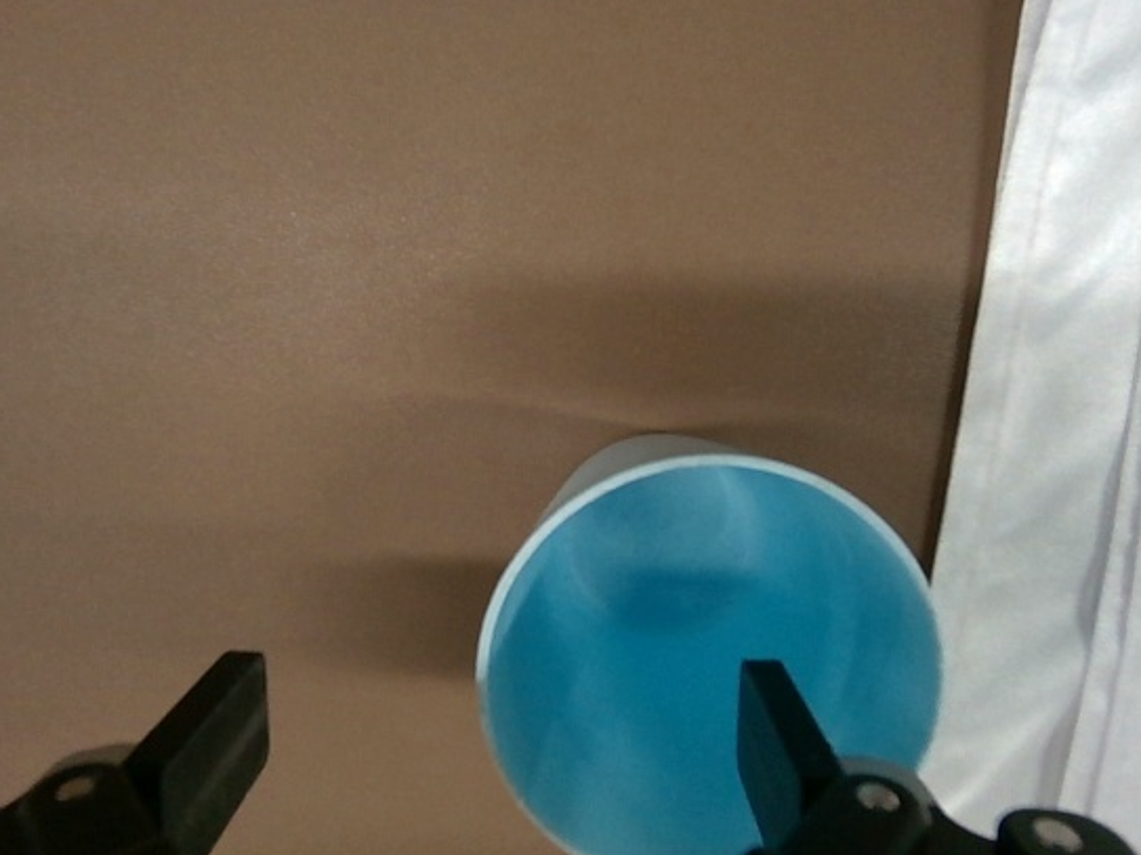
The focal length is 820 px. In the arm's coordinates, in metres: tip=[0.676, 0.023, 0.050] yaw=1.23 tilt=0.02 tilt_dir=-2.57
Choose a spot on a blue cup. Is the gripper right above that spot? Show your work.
Blue cup: at (686, 557)
Going straight down, the gripper lands at: (504, 697)
Error right in the picture: about 0.044 m
Error up in the picture: about 0.013 m
Picture right, in the arm's axes = (cos(yaw), sin(yaw)) = (cos(1.23), sin(1.23)) = (0.334, 0.942)
Picture up, in the arm's axes = (-sin(yaw), cos(yaw)) = (-0.942, 0.334)
Move = error right * picture right + error up * picture up = 0.044 * (0.334, 0.942) + 0.013 * (-0.942, 0.334) = (0.002, 0.046) m
Goal = tip + move = (0.676, 0.023) + (0.002, 0.046) = (0.678, 0.069) m
Length of the move = sqrt(0.002^2 + 0.046^2) = 0.046 m
Lined up (within 0.02 m)? 0.046 >= 0.02, so no
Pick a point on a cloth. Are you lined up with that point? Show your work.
Cloth: at (1079, 553)
Going straight down, the gripper lands at: (504, 697)
Error right in the picture: about 0.146 m
Error up in the picture: about 0.014 m
Picture right, in the arm's axes = (cos(yaw), sin(yaw)) = (cos(1.23), sin(1.23)) = (0.334, 0.942)
Picture up, in the arm's axes = (-sin(yaw), cos(yaw)) = (-0.942, 0.334)
Move = error right * picture right + error up * picture up = 0.146 * (0.334, 0.942) + 0.014 * (-0.942, 0.334) = (0.036, 0.142) m
Goal = tip + move = (0.676, 0.023) + (0.036, 0.142) = (0.712, 0.165) m
Length of the move = sqrt(0.036^2 + 0.142^2) = 0.146 m
Lined up (within 0.02 m)? 0.146 >= 0.02, so no
